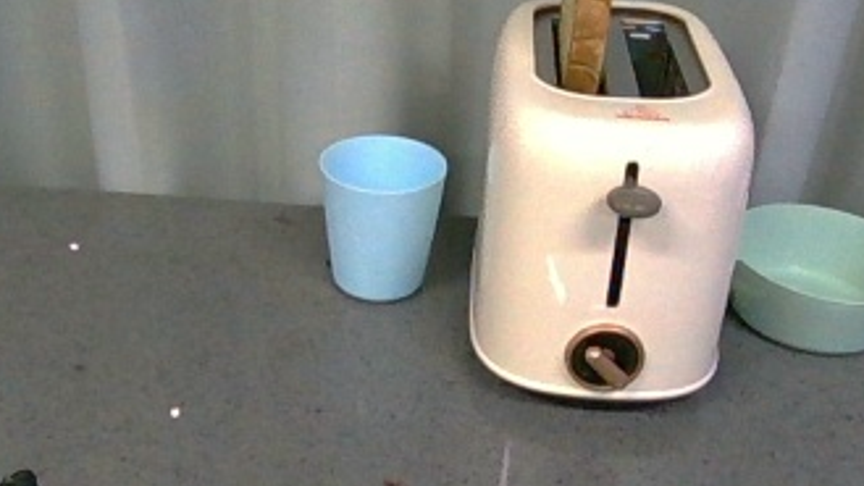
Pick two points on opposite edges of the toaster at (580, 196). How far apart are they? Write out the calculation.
Real size ~ 12.7 cm
Edge pixels: (483, 186), (742, 214)
Apparent size = sqrt((742 - 483)**2 + (214 - 186)**2) = 261 px
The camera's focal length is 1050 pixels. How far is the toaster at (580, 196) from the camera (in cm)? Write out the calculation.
Distance = focal length * real size / apparent size = 1050 * 12.7 / 261 = 51.1 cm
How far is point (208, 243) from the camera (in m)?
0.71
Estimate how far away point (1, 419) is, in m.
0.54
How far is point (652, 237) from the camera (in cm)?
50.1
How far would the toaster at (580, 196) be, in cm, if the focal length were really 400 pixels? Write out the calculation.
Distance = focal length * real size / apparent size = 400 * 12.7 / 261 = 19.5 cm
